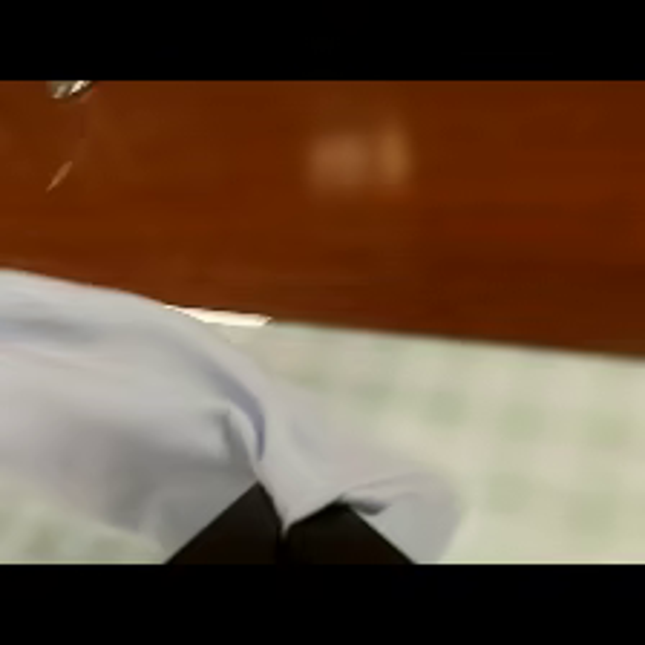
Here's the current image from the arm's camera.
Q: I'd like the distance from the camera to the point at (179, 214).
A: 0.920m
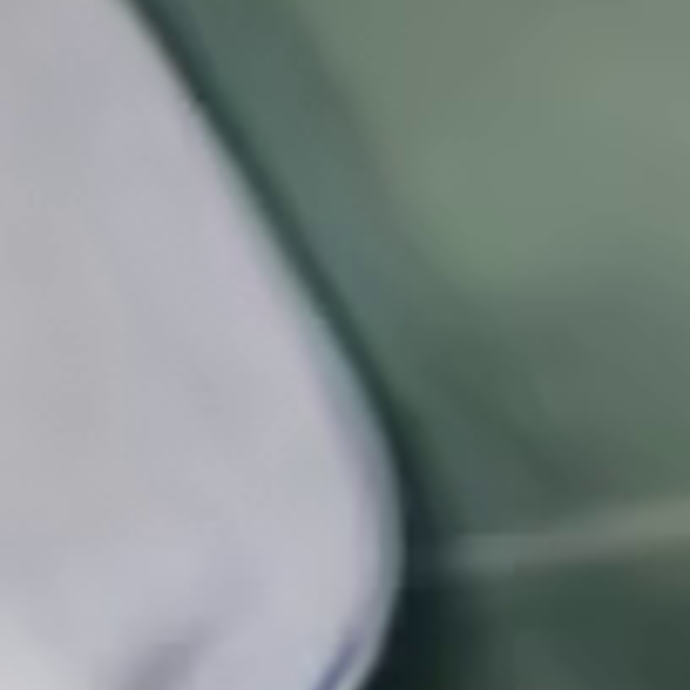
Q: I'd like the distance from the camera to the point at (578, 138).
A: 0.123m
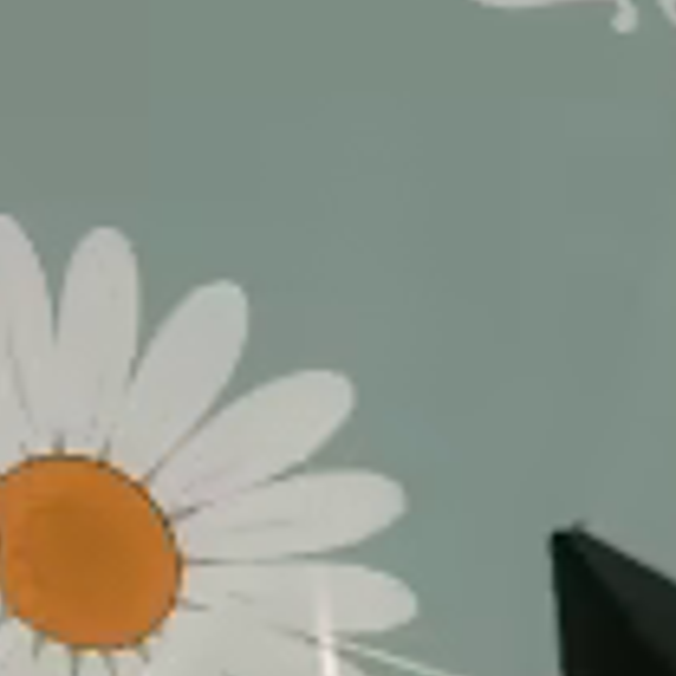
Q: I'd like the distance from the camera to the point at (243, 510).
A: 0.259m
